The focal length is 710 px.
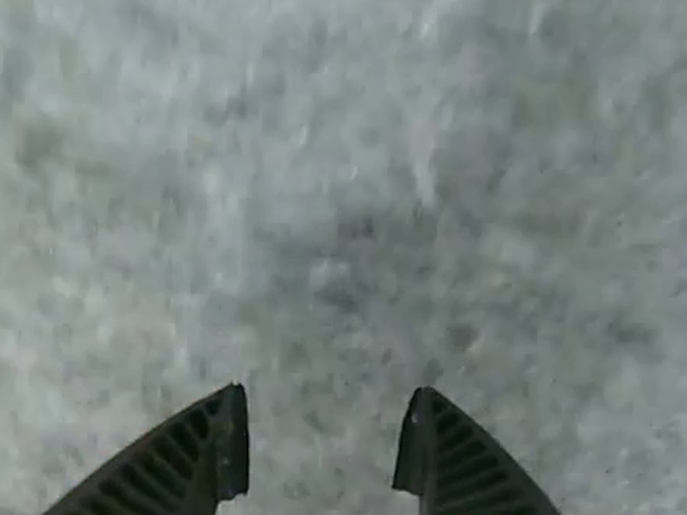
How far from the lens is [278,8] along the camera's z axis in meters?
0.155

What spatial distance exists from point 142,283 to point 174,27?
0.181 ft

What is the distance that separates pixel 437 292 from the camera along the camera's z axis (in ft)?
0.536

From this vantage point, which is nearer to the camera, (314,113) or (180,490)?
(180,490)

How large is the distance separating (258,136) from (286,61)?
0.017 metres

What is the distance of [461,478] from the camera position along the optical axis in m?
0.105

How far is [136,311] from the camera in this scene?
0.152 m

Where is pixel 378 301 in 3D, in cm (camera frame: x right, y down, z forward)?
(0.8, 1.0, 16.1)

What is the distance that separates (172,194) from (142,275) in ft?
0.062

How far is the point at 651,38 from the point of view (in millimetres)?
169

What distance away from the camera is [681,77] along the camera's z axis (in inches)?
6.73

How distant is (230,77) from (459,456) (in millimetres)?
92

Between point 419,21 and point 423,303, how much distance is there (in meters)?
0.062

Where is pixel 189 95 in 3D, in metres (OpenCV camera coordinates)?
(-0.033, -0.035, 0.153)

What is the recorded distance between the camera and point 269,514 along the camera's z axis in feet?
0.521

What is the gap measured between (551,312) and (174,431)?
0.095 m

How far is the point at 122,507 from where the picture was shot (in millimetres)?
94

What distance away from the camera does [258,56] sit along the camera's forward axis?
0.155m

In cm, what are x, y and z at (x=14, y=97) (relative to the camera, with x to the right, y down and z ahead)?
(-6.9, -3.4, 14.7)

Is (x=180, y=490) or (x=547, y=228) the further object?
(x=547, y=228)
